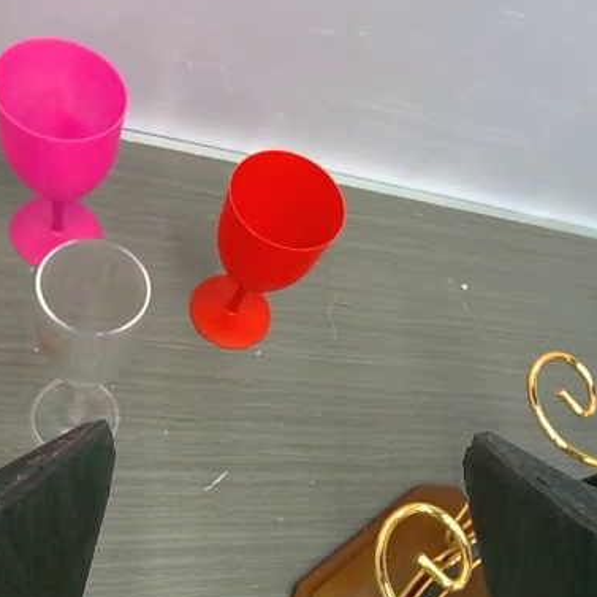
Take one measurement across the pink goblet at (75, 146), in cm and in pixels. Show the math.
True span: about 7.7 cm
Opposite edges: (5, 155), (118, 141)
Span in the image = sqrt((118 - 5)^2 + (155 - 141)^2) = 114 px
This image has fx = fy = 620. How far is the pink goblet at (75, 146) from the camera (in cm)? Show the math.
Depth = focal length * true span / span in the image = 620 * 7.7 / 114 = 41.9 cm
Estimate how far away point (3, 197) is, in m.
0.528
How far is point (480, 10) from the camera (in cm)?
52.1
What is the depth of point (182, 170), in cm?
60.6
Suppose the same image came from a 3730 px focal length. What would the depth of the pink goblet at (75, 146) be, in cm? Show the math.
Depth = focal length * true span / span in the image = 3730 * 7.7 / 114 = 251.9 cm
